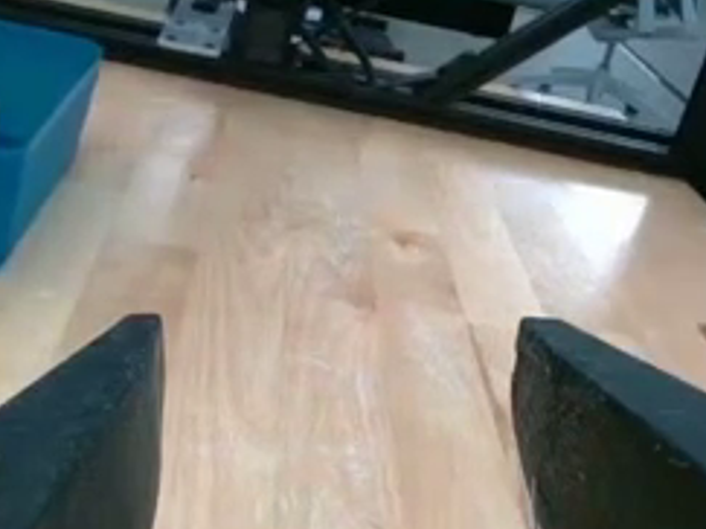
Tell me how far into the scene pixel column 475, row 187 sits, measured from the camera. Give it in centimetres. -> 66.2
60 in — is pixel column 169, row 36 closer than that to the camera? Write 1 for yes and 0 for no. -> 1
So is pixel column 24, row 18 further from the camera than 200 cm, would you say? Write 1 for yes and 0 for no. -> 0
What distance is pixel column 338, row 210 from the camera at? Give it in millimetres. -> 572
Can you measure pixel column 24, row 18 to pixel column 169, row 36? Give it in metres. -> 0.117
